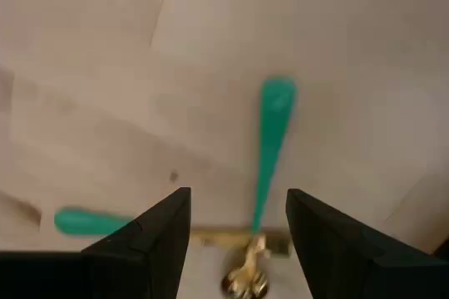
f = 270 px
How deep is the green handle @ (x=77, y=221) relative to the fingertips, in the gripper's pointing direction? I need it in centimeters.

7.2

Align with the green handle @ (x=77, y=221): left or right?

left

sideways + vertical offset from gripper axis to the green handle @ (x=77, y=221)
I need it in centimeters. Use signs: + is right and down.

(-11.3, 6.3)

